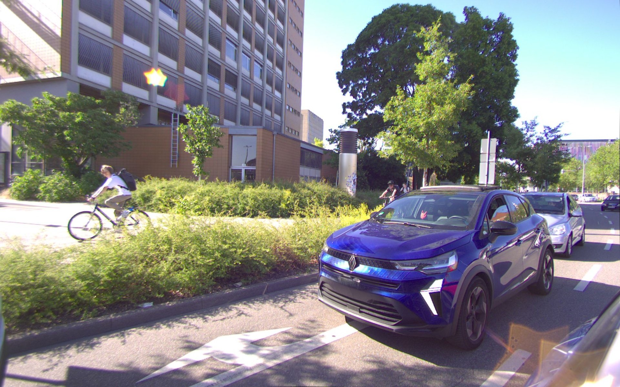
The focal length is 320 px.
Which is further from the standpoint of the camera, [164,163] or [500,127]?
[500,127]

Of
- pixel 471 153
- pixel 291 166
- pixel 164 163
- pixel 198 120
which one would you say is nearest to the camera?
pixel 198 120

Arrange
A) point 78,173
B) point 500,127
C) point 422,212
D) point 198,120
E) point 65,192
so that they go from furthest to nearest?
point 500,127, point 78,173, point 65,192, point 198,120, point 422,212

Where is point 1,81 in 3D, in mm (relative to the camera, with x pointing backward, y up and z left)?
(-3239, 1054, 3074)

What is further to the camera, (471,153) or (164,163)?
(471,153)

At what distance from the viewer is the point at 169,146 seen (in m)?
23.1

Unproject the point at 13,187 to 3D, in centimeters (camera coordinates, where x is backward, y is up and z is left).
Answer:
(-1719, 12, 1567)

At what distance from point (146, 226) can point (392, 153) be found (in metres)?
7.72

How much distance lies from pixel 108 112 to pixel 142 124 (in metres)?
3.78

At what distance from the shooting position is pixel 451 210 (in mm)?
5796

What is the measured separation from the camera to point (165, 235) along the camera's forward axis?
194 inches

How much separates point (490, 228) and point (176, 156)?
22.4 metres

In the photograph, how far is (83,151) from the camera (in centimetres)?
2061

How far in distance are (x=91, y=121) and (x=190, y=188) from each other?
29.9ft

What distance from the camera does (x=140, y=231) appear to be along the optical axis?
15.3 feet

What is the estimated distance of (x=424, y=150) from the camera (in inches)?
372

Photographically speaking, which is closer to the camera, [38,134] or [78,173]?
[38,134]

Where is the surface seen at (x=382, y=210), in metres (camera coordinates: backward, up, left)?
(-4.68, -0.29, -1.13)

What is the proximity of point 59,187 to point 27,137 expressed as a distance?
143 inches

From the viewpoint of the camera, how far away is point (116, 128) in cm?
1935

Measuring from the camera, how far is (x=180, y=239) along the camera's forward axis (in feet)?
16.4

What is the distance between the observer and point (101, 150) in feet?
65.3

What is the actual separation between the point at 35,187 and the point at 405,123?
63.5 feet
